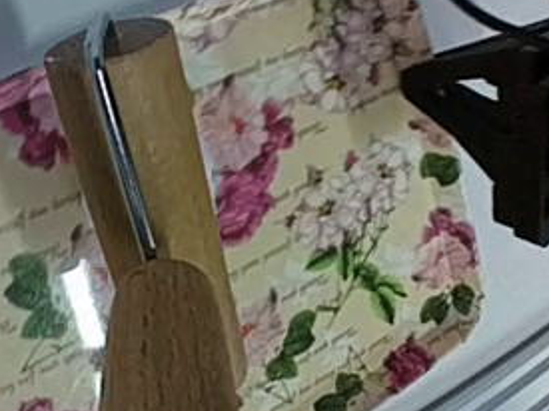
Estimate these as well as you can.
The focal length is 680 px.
larger camera distance the spot at (192, 204) or the spot at (118, 390) - The spot at (192, 204).
the spot at (400, 136) distance to camera - 32.7 centimetres.
the spot at (508, 252) / the spot at (528, 326) distance - 6.1 centimetres.
farthest of the spot at (226, 186) and the spot at (528, 326) - The spot at (528, 326).
